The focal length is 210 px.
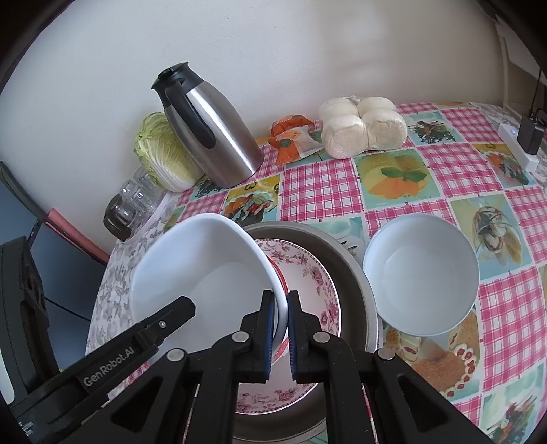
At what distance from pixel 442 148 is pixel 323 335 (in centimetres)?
36.9

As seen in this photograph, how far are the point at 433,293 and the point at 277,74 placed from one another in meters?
0.505

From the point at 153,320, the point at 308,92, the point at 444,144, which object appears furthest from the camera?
the point at 308,92

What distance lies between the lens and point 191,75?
257 millimetres

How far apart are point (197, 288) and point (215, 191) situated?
1.035ft

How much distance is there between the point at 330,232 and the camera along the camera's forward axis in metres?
0.265

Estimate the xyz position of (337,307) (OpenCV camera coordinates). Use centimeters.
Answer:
(4.8, 5.3, 15.6)

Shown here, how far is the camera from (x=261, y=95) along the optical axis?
0.418m

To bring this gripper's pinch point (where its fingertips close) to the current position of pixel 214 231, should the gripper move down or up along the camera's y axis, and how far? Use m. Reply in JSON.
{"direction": "up", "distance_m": 0.043}

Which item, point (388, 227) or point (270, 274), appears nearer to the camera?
point (270, 274)

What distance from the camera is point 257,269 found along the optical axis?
143mm

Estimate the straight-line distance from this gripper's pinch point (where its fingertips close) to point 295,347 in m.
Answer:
0.055

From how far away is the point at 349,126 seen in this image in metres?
0.268

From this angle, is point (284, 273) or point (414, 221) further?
point (284, 273)

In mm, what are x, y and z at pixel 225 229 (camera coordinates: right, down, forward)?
(-34, -8, 137)

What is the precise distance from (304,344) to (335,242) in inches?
4.97

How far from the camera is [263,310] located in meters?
0.097

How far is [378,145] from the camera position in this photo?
289 mm

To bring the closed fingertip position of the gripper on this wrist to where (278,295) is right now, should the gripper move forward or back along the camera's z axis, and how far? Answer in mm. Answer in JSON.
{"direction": "back", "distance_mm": 22}

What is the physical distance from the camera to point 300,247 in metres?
0.202

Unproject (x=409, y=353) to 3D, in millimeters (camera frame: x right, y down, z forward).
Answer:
(129, 111, 154)

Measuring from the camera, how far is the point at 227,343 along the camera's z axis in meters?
0.073

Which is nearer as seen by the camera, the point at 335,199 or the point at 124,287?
the point at 335,199

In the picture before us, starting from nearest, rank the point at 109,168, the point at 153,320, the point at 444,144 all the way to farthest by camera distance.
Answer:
1. the point at 153,320
2. the point at 444,144
3. the point at 109,168

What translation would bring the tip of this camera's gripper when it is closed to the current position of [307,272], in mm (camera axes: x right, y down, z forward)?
(28, -6, 74)

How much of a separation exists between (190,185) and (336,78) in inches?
17.23

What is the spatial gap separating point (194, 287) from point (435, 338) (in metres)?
0.238
